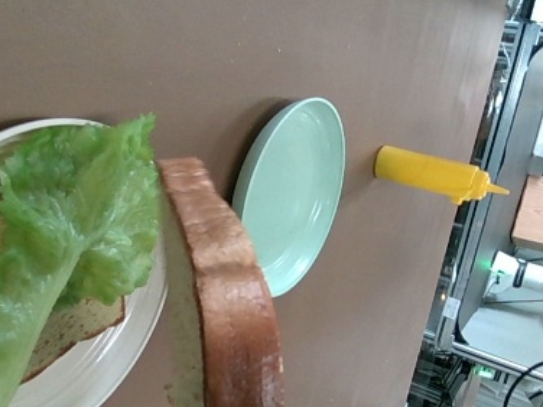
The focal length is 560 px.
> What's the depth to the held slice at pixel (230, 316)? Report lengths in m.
Around 0.129 m
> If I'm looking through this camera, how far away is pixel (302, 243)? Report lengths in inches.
Around 24.2 in
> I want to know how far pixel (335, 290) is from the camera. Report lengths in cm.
Around 80.1 cm
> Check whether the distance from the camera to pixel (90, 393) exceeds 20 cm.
Yep
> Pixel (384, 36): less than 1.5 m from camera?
Yep
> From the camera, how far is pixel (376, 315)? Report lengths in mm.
Around 1044 mm
